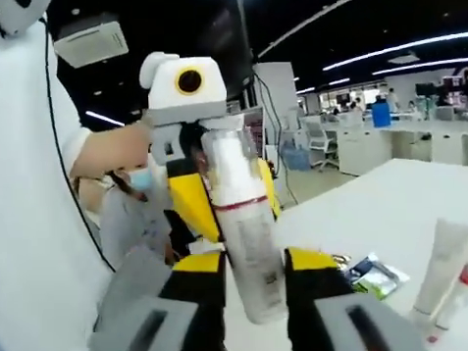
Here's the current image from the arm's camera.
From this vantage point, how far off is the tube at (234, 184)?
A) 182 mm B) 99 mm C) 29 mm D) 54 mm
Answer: B
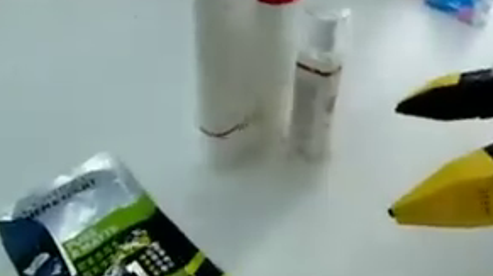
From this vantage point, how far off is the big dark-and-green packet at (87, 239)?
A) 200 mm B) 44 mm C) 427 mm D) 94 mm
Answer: A
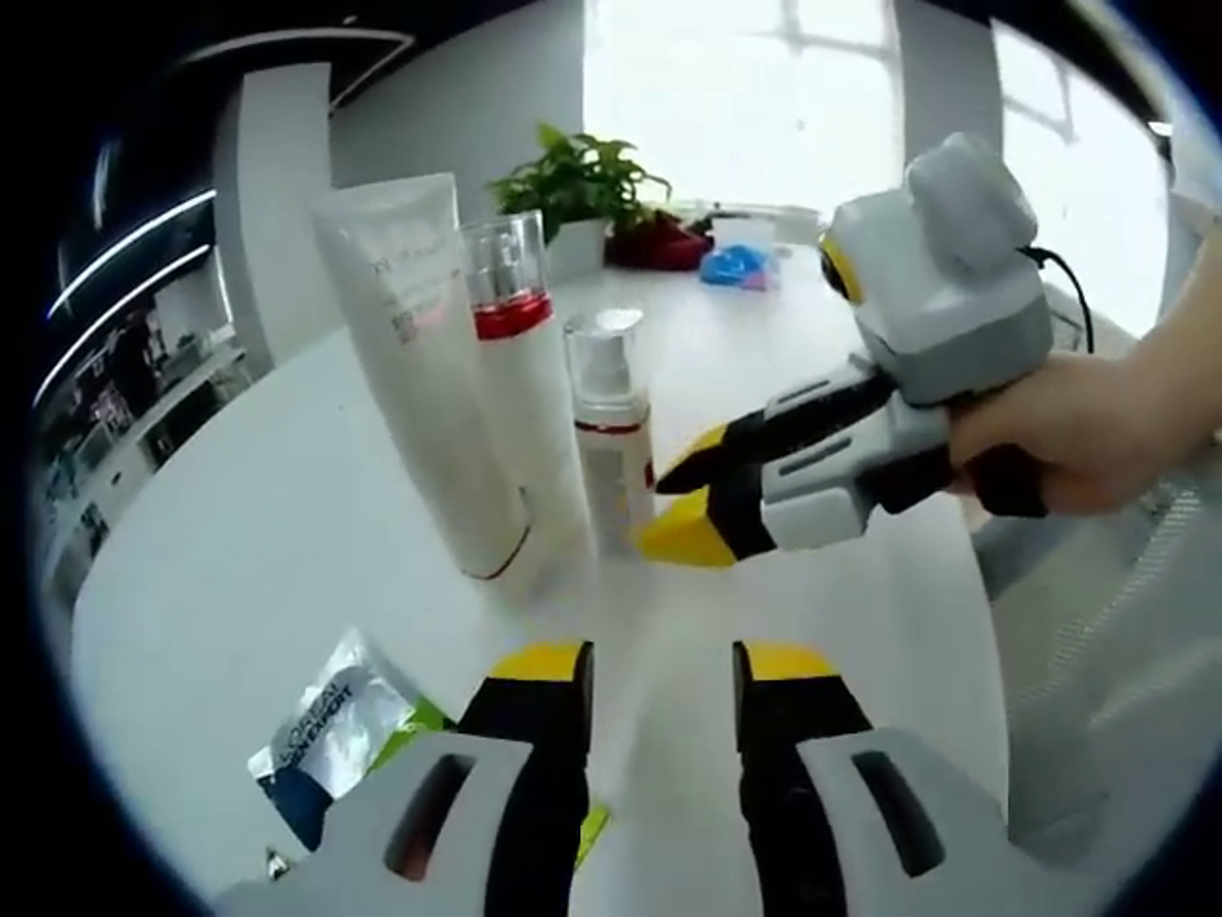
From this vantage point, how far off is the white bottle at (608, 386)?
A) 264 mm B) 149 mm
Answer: B
